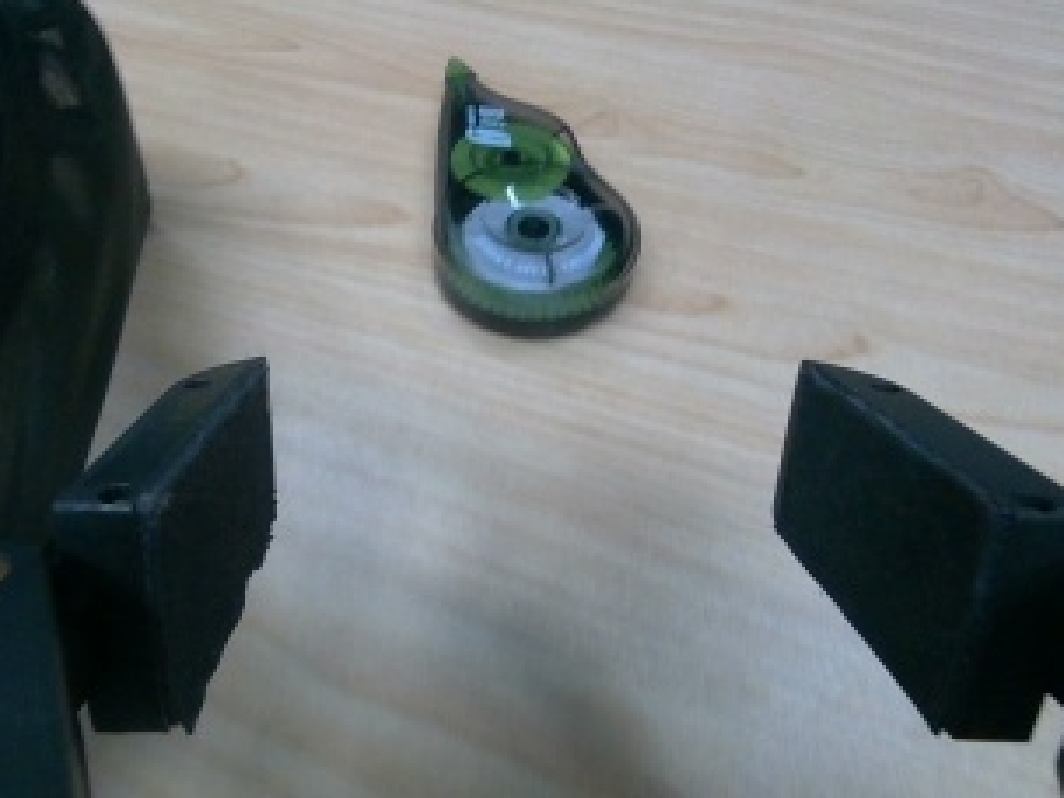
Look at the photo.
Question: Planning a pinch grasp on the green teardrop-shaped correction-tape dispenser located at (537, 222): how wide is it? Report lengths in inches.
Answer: 1.8 inches

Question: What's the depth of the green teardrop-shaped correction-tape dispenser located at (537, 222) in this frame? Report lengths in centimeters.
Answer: 18.0 centimeters

